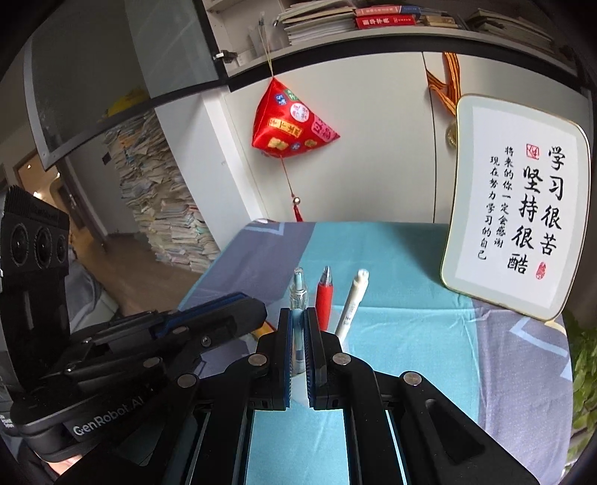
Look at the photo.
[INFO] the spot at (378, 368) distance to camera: 0.204 metres
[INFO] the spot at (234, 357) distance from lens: 0.256 metres
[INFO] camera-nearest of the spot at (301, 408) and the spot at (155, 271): the spot at (301, 408)
